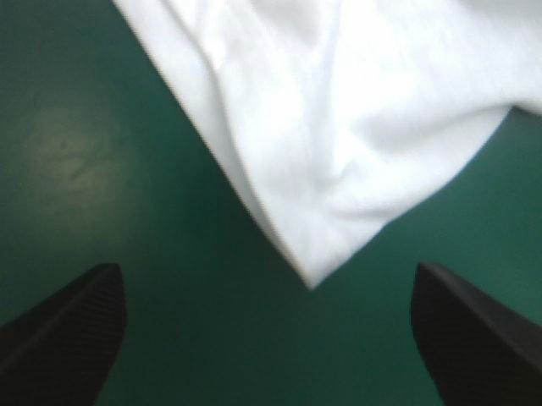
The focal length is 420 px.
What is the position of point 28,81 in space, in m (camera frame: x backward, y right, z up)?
(-0.146, -0.083, 0.035)

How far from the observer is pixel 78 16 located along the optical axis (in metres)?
0.14

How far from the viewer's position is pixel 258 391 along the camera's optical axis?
7.08 inches

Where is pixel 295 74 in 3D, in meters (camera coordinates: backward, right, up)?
(-0.148, 0.010, 0.038)

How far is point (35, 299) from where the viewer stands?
0.17 meters

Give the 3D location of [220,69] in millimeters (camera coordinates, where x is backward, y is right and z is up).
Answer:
(-147, -17, 40)

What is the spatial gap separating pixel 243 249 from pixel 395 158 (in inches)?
2.66

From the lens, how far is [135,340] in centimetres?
17.3

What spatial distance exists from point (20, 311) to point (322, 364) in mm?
124

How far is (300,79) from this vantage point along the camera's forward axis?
148 mm

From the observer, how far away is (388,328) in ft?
0.57

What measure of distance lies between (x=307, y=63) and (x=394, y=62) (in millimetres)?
31

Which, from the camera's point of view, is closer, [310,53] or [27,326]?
[27,326]

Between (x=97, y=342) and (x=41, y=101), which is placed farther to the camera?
(x=41, y=101)

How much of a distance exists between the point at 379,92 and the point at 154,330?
12.9 cm

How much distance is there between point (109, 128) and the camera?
151 mm

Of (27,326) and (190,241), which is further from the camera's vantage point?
(190,241)

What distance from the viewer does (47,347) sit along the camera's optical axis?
0.268 ft

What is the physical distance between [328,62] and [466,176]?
0.07 metres

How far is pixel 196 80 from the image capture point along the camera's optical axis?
149 mm
